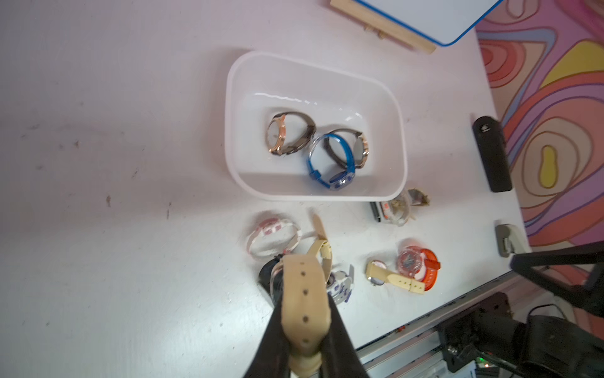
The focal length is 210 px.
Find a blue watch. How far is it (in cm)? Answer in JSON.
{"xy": [340, 180], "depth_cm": 29.4}
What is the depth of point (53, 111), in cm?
21.5
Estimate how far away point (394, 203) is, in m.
0.330
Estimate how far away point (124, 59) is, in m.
0.245
